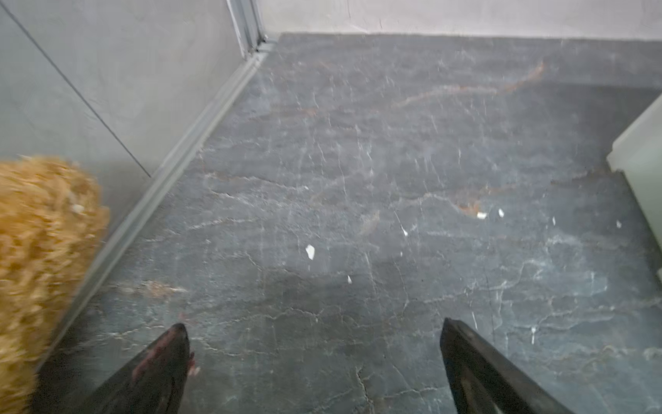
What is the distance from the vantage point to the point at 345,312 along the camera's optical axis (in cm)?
17.0

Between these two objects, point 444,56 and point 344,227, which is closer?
point 344,227

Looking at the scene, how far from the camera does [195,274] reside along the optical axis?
0.19 m

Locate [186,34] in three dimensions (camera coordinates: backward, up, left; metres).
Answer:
(-0.324, 0.213, 0.192)

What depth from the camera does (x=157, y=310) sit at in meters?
0.18

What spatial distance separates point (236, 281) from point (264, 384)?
0.208 ft

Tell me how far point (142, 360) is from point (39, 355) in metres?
0.12

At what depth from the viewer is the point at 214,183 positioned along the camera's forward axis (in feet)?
0.77

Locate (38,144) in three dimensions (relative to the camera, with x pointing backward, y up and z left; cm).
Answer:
(-20.4, 4.9, 24.6)

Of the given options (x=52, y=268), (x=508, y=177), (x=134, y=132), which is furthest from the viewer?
(x=134, y=132)

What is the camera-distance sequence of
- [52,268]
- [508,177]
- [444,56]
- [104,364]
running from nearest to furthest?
[52,268] → [104,364] → [508,177] → [444,56]

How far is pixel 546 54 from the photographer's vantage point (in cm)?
30.6

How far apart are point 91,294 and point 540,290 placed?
0.31 m

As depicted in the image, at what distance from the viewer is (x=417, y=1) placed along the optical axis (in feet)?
1.18

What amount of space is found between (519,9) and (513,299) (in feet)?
1.20

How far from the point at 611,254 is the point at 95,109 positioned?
43.4 cm

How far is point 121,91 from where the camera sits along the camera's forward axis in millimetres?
260

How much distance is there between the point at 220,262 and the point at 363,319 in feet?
0.36

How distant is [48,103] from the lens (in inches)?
8.10

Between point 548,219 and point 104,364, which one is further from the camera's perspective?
point 548,219

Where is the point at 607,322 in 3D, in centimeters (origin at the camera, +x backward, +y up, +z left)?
(-15.8, -6.1, -15.7)

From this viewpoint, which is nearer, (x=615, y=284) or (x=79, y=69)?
(x=615, y=284)

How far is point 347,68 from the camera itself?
1.066 ft
